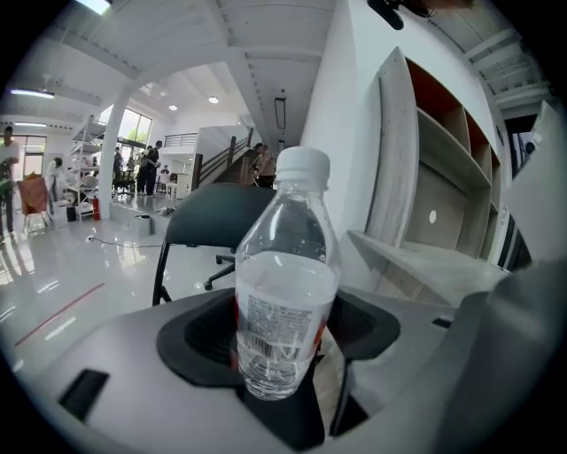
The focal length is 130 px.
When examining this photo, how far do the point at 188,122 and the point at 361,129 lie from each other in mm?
5011

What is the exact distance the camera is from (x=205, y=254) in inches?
54.03

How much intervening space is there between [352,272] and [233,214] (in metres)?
0.384

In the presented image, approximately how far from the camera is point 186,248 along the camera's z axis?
54.10 inches

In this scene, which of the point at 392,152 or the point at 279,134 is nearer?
the point at 392,152

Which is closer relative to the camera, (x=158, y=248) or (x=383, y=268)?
(x=383, y=268)

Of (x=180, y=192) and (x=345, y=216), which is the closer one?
(x=345, y=216)

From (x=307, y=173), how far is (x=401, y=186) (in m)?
0.303

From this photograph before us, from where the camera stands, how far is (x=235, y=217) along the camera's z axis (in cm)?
33.0

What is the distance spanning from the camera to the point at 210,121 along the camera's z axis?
325.4cm

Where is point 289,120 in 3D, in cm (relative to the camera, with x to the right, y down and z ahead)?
(19.1, -262.2, 282.7)

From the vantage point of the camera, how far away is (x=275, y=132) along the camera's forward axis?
3.567m

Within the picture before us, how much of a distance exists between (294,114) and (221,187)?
11.004 ft

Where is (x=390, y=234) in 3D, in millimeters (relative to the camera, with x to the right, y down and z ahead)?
(247, 22, 254)

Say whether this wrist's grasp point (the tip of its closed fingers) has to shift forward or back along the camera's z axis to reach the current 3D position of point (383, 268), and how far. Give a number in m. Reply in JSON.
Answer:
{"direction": "forward", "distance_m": 0.166}

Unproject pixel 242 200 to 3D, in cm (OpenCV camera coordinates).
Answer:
(-10.4, -6.4, 34.3)

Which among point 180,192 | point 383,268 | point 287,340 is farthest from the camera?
point 180,192

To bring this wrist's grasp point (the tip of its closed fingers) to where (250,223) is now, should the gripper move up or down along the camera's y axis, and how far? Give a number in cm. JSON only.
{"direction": "up", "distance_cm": 5.8}

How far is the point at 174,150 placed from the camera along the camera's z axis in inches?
126.75

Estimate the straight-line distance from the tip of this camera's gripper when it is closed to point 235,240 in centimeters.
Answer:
24.9

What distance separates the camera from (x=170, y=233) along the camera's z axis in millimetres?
292

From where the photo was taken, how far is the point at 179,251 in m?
1.292

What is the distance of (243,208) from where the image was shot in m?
0.338

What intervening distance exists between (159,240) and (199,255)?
0.673 m

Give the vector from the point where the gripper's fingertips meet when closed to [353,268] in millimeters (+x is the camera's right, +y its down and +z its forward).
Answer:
(210, 79, 258)

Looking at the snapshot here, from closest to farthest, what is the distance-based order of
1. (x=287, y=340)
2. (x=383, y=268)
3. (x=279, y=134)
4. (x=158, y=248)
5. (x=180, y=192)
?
(x=287, y=340) < (x=383, y=268) < (x=158, y=248) < (x=180, y=192) < (x=279, y=134)

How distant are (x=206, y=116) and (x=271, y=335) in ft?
16.630
